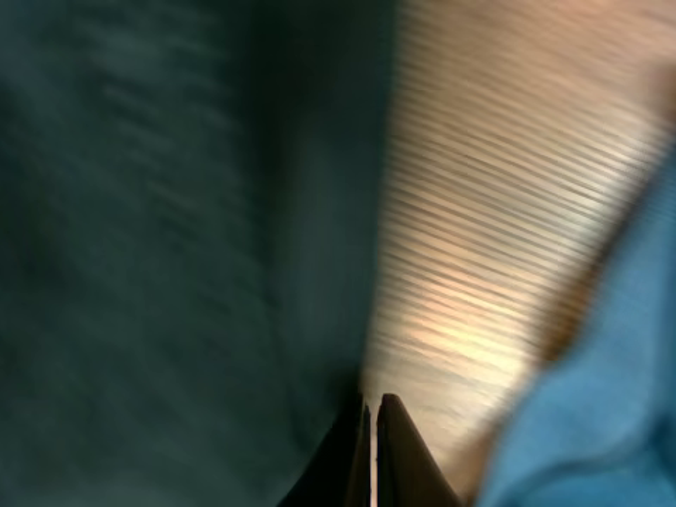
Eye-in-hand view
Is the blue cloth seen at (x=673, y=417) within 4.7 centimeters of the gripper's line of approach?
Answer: no
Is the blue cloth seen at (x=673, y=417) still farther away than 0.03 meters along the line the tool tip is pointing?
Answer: yes
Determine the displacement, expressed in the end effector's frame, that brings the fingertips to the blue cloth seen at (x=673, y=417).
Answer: right by 10.3 centimeters, down by 4.8 centimeters, forward by 4.6 centimeters
